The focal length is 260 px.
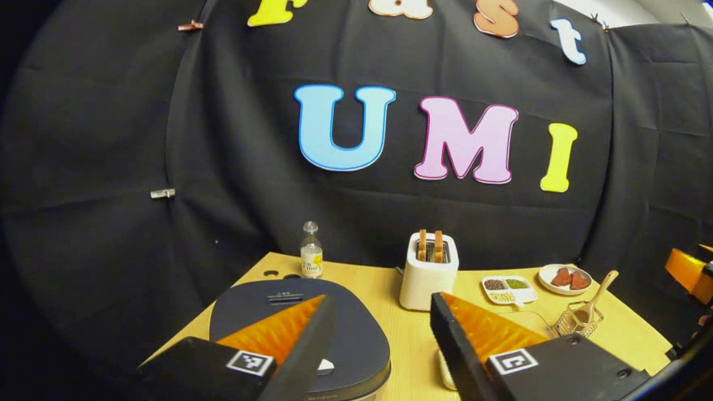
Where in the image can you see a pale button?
[324, 366]

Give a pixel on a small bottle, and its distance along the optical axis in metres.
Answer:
(310,252), 0.691 metres

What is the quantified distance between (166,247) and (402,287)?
2.738 ft

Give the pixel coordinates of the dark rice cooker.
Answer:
(350, 343)

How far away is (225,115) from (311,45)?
0.40m

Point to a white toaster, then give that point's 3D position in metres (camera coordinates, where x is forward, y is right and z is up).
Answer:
(428,274), at (0.548, 0.158, -0.193)

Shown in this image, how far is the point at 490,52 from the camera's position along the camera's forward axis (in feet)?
2.21

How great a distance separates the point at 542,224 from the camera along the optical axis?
80.9 cm

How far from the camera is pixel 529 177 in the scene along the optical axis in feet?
2.55

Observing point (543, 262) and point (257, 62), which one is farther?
point (543, 262)

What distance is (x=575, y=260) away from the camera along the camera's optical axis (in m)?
0.83

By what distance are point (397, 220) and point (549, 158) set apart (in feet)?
2.06

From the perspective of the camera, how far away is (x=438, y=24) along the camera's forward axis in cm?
67.4

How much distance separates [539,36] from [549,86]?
0.25 m

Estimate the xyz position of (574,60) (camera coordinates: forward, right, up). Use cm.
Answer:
(59.7, 85.7, 61.2)

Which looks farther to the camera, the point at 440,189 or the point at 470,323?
the point at 440,189

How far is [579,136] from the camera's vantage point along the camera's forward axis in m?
0.71

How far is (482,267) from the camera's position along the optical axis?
84.6cm

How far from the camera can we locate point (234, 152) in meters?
0.80

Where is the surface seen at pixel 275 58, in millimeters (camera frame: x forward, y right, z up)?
(747, -300, 551)
